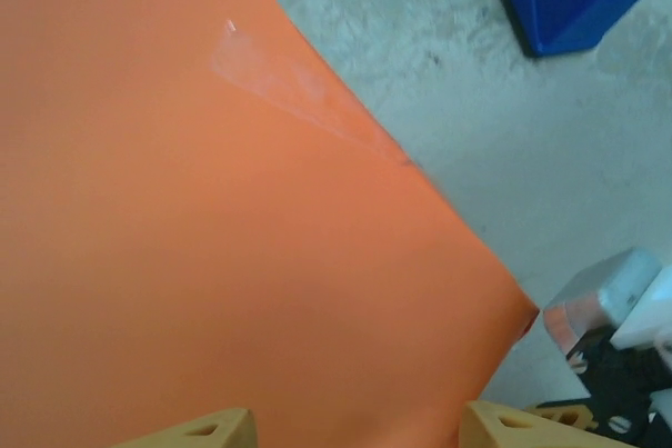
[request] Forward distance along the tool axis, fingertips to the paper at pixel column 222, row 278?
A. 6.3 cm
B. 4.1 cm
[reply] B
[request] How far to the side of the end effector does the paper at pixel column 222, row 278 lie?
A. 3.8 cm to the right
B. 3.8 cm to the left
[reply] B
